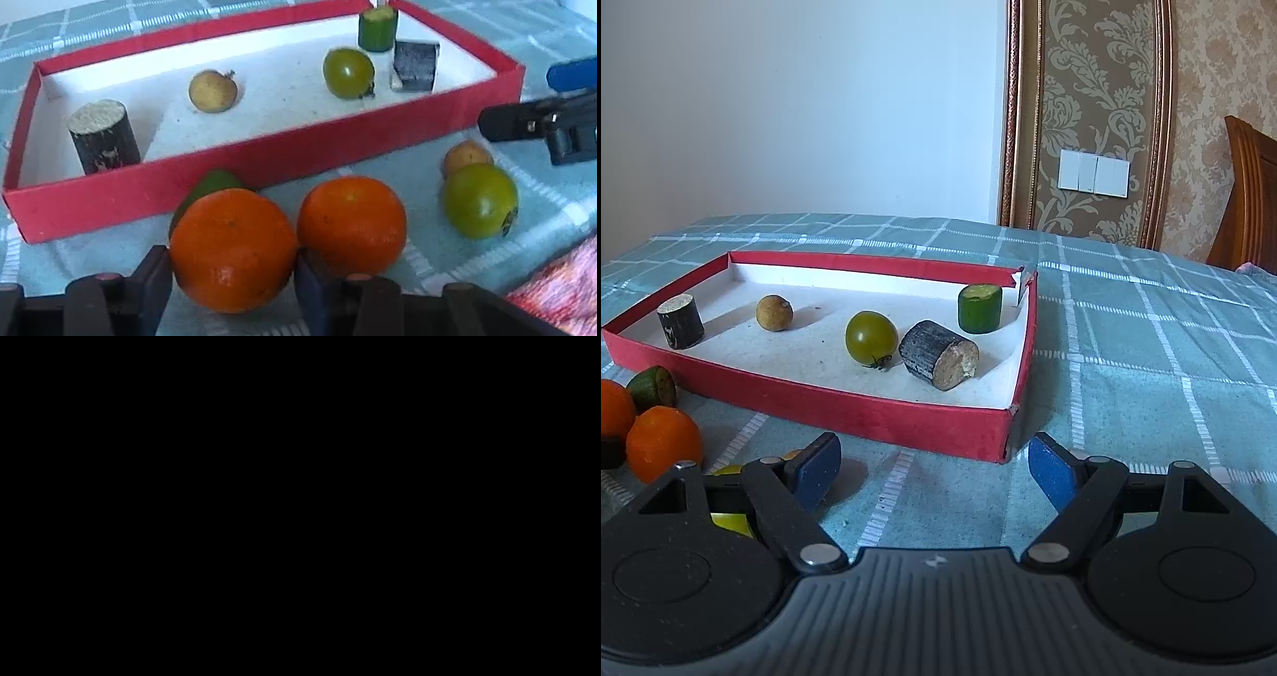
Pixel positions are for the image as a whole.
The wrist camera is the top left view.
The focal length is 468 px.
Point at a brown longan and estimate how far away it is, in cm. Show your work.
Pixel: (211, 90)
Edges: (188, 91), (239, 91)
Size in the image = 239 - 188 = 51 px
Real size ~ 3.3 cm
Depth = focal length * real size / size in the image = 468 * 3.3 / 51 = 30.3 cm
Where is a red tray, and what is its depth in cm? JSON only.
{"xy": [147, 194], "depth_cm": 21.8}
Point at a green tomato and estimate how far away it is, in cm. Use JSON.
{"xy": [479, 200], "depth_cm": 17.9}
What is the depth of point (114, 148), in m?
0.246
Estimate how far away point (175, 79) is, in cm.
36.1
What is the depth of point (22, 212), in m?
0.205
